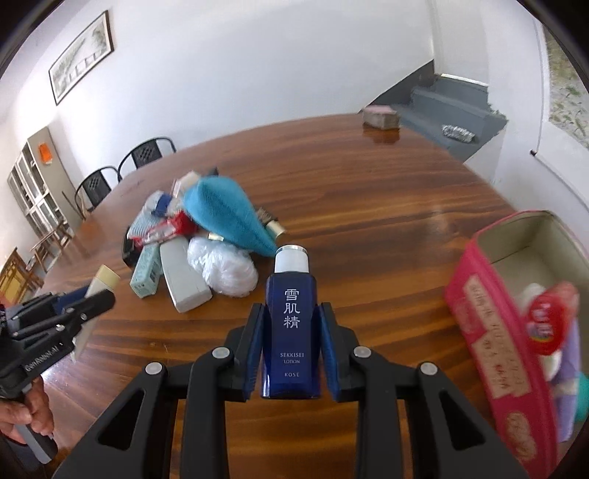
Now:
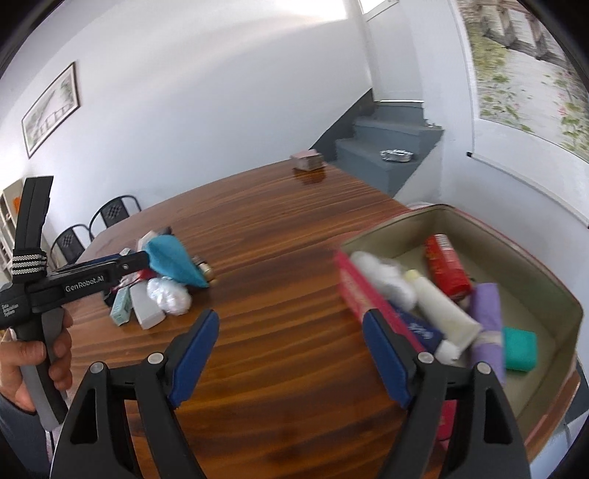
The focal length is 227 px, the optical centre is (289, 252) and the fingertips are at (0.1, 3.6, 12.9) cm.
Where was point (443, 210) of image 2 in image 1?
[549, 220]
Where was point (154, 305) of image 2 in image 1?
[198, 279]
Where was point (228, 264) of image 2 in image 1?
[307, 227]
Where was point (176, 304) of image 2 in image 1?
[233, 284]
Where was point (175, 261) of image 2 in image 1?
[240, 216]
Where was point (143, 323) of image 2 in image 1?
[178, 303]
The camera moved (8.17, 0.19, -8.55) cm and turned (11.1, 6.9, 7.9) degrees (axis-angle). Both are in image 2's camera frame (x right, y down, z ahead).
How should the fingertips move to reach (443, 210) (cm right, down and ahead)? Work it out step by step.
Same point in image 1: (549, 220)
Lens distortion: too large to triangulate
Estimated depth ≈ 24.3 cm
Right of the camera ≈ 20.1 cm
Down from the camera ≈ -5.4 cm
From the fingertips = (right, down, depth) - fingertips = (20.1, -5.4, 24.3) - (0.1, 3.6, 12.9) = (20.0, -9.0, 11.4) cm
If I closed now, would that point be between the fingertips? no
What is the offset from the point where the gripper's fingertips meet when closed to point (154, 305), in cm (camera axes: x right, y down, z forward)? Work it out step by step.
Same point in image 1: (198, 279)
Lens distortion: too large to triangulate
Estimated depth ≈ 26.5 cm
Right of the camera ≈ -18.5 cm
Down from the camera ≈ 7.3 cm
From the fingertips = (right, down, depth) - fingertips = (-18.5, 7.3, 26.5) - (0.1, 3.6, 12.9) = (-18.6, 3.7, 13.6) cm
If I closed now, would that point be between the fingertips? no
